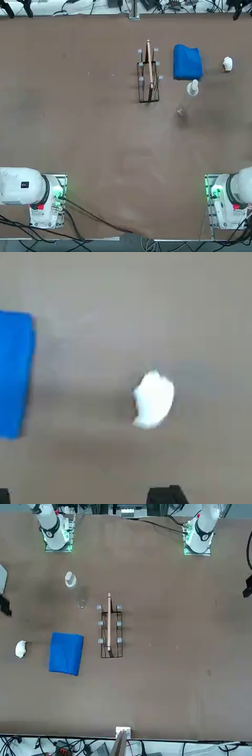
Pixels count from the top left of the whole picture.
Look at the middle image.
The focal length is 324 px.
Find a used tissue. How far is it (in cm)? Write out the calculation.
Location: (153, 401)
Edge pixels: (133, 425), (167, 378)
Span in the image = √((167 − 133)² + (425 − 378)²) = 58 px
Physical span ≈ 8.7 cm
Depth = focal length × physical span / span in the image = 324 × 8.7 / 58 = 48.6 cm
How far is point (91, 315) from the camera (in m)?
0.47
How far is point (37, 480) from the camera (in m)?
0.50
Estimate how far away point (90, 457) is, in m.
0.50
